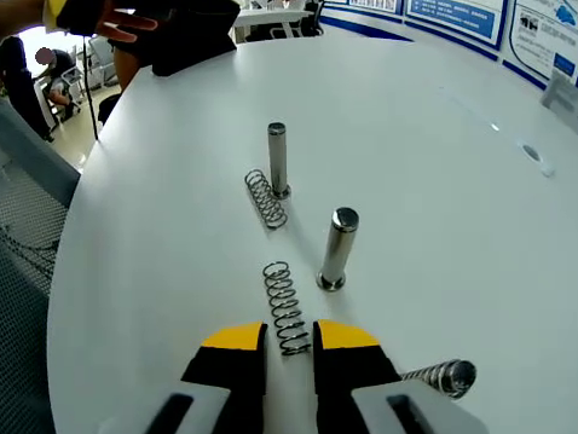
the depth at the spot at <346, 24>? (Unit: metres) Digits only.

2.836

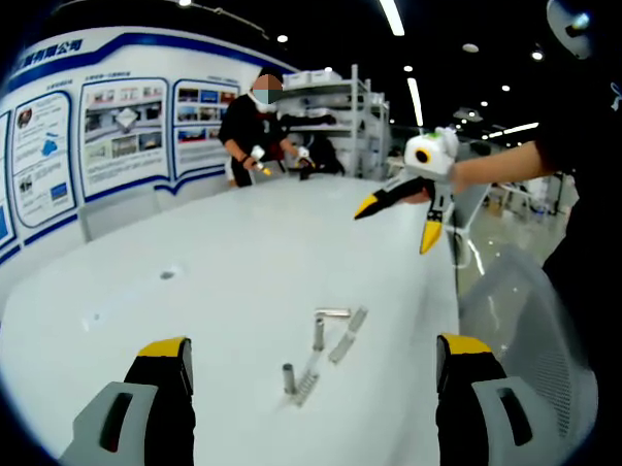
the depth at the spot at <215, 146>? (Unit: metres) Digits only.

2.236

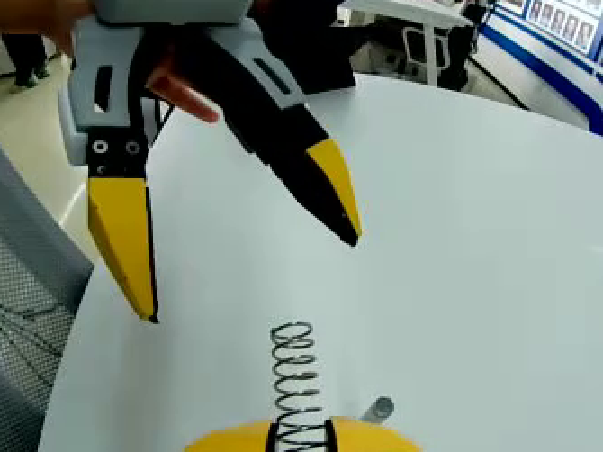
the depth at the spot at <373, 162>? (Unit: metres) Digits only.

0.456

